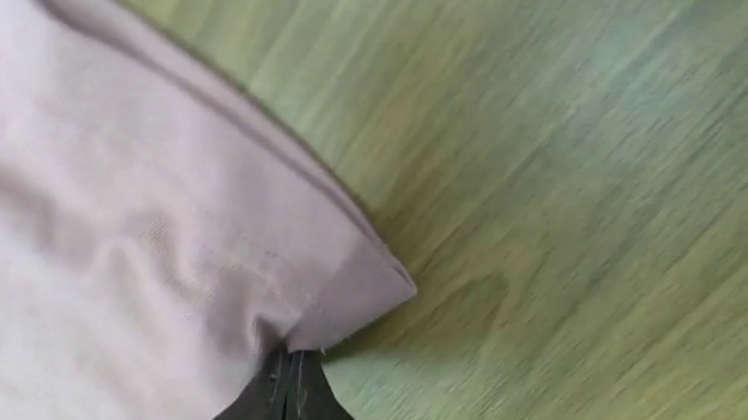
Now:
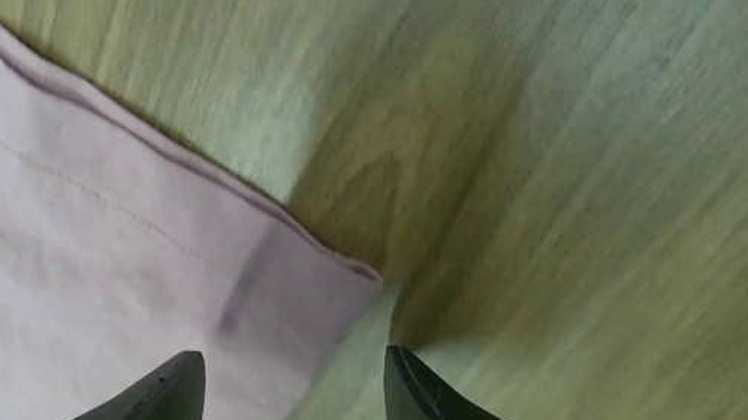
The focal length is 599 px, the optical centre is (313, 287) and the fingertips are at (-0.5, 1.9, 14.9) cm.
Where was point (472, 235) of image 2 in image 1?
[564, 355]
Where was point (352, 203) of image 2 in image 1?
[450, 314]
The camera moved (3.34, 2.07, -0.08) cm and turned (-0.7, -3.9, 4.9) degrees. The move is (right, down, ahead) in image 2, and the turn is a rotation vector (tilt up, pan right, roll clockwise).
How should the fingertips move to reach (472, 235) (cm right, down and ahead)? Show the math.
In image 1: (564, 355)
Lens distortion: small
Corrected for the turn = (564, 355) rotated by (0.7, 3.9, -4.9) degrees = (618, 326)
Parallax in x = 618 − 472 = 146 px
Pixels from centre = 618 − 313 = 305 px
Depth = (focal length × move right − pixels from centre × move ahead) ÷ parallax = (599 × 3.34 − 305 × (-0.08)) ÷ 146 = (2000.66 − (-24.4)) ÷ 146 = 2025.06 ÷ 146 = 13.9 cm
Right of the camera = (x − centre x) × depth ÷ focal length = (472 − 313) × 13.9 ÷ 599 = 3.7 cm
Down from the camera = (y − centre y) × depth ÷ focal length = (235 − 287) × 13.9 ÷ 599 = -1.2 cm
Offset = (right, down, depth) − fingertips = (3.7, -1.2, 13.9) − (-0.5, 1.9, 14.9) = (4.2, -3.1, -1.0) cm
Would the fingertips close on that exact spot? no
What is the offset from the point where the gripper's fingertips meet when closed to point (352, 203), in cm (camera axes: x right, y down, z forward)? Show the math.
In image 1: (450, 314)
Lens distortion: small
Corrected for the turn = (450, 314) rotated by (0.7, 3.9, -4.9) degrees = (495, 293)
Parallax in x = 495 − 352 = 143 px
Pixels from centre = 495 − 313 = 182 px
Depth = (focal length × move right − pixels from centre × move ahead) ÷ parallax = (599 × 3.34 − 182 × (-0.08)) ÷ 143 = (2000.66 − (-14.56)) ÷ 143 = 2015.22 ÷ 143 = 14.1 cm
Right of the camera = (x − centre x) × depth ÷ focal length = (352 − 313) × 14.1 ÷ 599 = 0.9 cm
Down from the camera = (y − centre y) × depth ÷ focal length = (203 − 287) × 14.1 ÷ 599 = -2.0 cm
Offset = (right, down, depth) − fingertips = (0.9, -2.0, 14.1) − (-0.5, 1.9, 14.9) = (1.4, -3.9, -0.8) cm
Would the fingertips close on that exact spot? no
